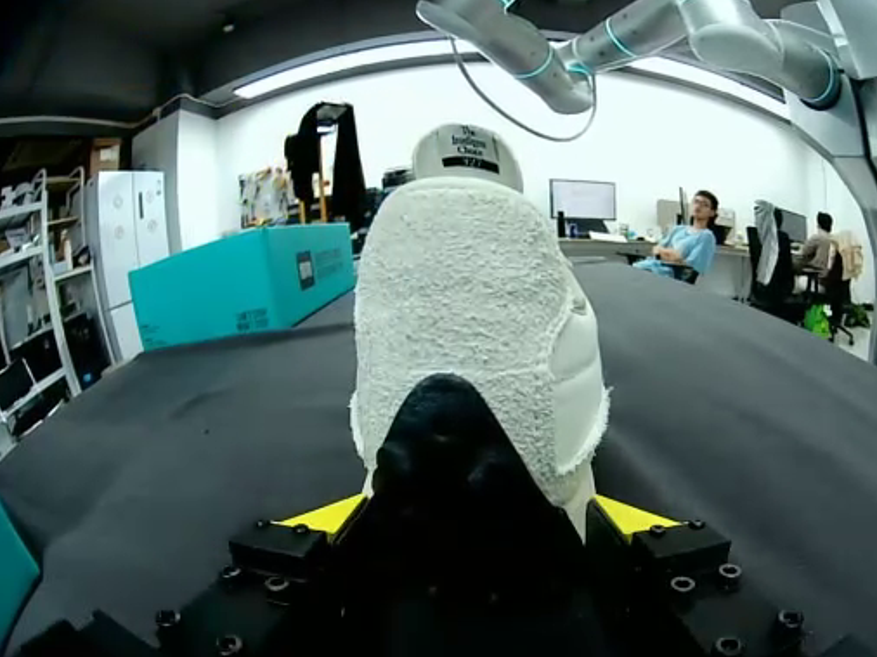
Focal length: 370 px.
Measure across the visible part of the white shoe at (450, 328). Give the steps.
True size ≈ 6.2 cm
Endpoints: (357, 325), (597, 334)
Apparent size = √((597 − 357)² + (334 − 325)²) = 240 px
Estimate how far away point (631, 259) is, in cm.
249.2
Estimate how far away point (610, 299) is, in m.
0.487
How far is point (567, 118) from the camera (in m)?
2.724
